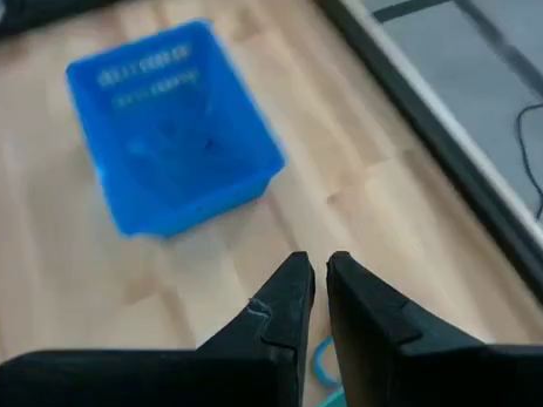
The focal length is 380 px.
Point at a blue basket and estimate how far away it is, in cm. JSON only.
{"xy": [187, 155], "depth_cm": 31.5}
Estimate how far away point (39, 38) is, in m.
0.37
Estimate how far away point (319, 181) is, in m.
0.31
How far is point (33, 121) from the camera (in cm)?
33.1
